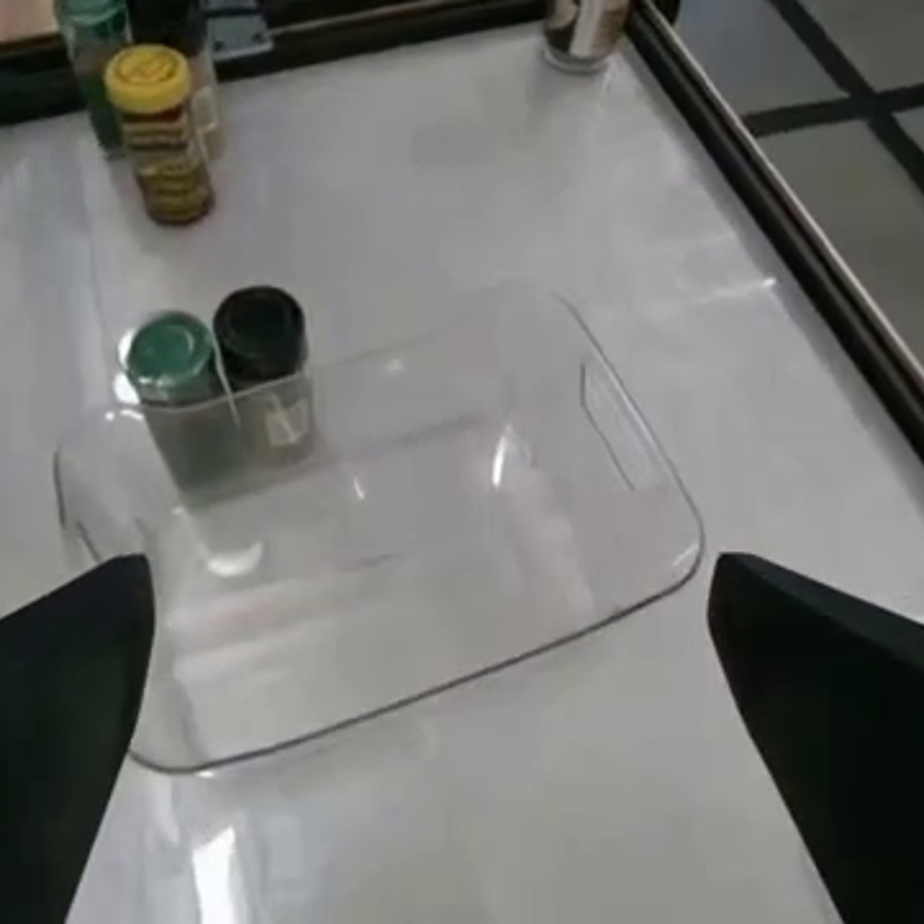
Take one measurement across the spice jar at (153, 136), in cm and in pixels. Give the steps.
Real size ≈ 4.5 cm
Edges: (123, 142), (197, 129)
Size in pixels = √((197 − 123)² + (142 − 129)²) = 75 px
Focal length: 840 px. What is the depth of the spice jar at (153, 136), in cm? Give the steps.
Distance from the camera = focal length × real size ÷ size in pixels = 840 × 4.5 ÷ 75 = 50.4 cm
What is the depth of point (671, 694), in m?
0.425
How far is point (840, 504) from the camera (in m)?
0.475
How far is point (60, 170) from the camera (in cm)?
59.6
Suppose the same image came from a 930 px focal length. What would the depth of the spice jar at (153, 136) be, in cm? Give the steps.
Distance from the camera = focal length × real size ÷ size in pixels = 930 × 4.5 ÷ 75 = 55.8 cm
